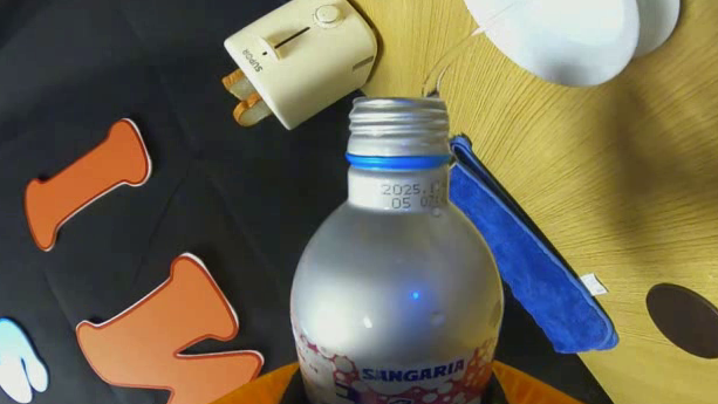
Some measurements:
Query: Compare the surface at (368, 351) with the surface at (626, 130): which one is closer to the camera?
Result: surface at (368, 351)
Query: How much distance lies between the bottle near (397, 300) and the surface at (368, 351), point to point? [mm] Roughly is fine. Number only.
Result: 17
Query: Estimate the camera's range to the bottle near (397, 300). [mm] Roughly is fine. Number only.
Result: 85
